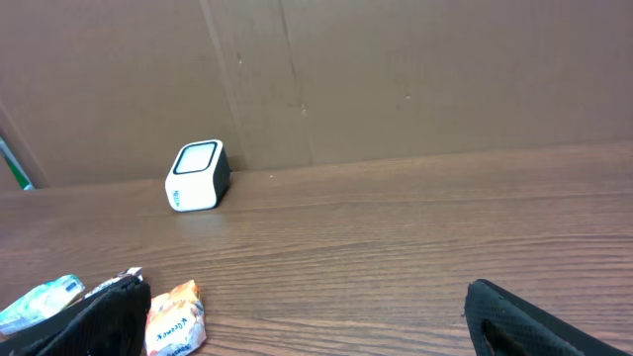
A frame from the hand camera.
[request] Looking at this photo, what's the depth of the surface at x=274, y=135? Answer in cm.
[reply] That's 65.2 centimetres.
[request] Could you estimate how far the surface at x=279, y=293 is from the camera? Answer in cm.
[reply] It's 35.2 centimetres away.
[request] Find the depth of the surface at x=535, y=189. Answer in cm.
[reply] It's roughly 43.7 centimetres from the lens.
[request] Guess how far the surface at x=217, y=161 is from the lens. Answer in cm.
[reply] The surface at x=217, y=161 sits about 57.0 centimetres away.
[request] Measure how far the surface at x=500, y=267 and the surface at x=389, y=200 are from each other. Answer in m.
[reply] Around 0.184 metres.
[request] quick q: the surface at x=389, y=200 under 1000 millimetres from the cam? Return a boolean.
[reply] true
